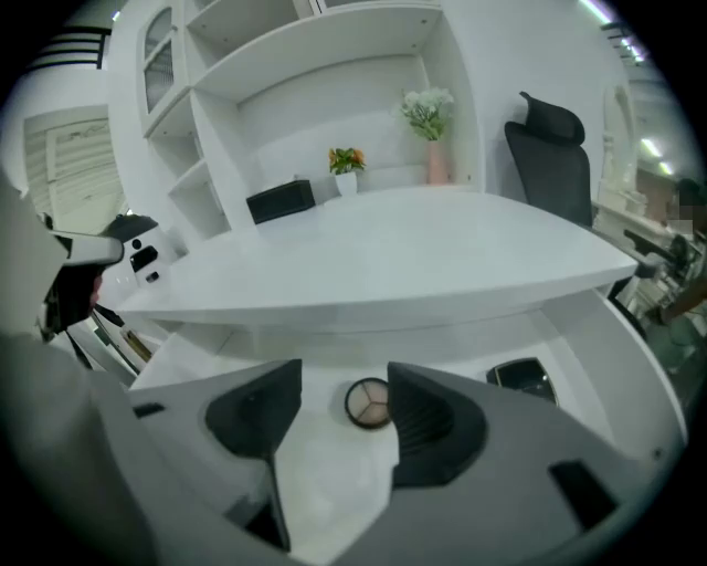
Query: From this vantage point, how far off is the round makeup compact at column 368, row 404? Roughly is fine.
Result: 0.13 metres
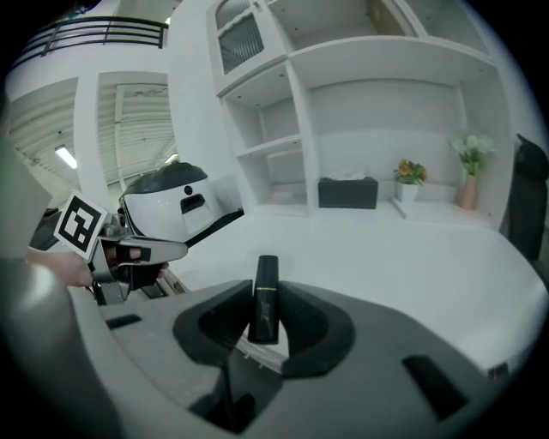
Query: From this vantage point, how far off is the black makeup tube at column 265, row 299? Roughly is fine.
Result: 0.10 metres
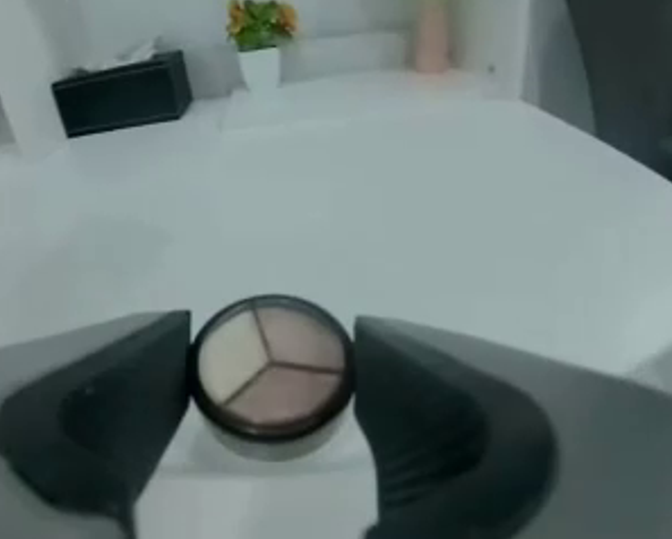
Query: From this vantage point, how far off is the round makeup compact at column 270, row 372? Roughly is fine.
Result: 0.10 metres
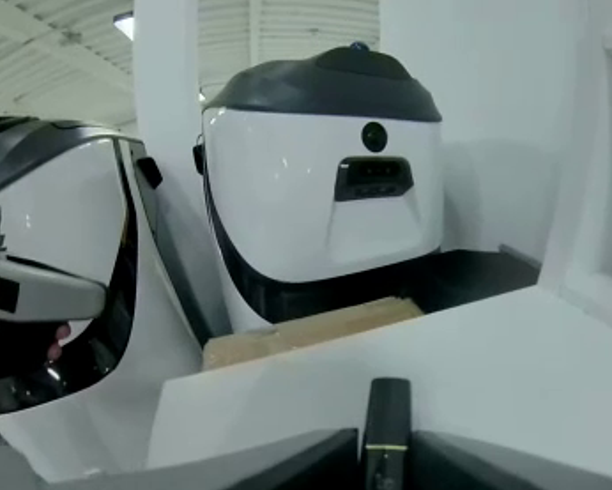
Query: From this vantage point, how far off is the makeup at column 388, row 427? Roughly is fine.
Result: 0.09 metres
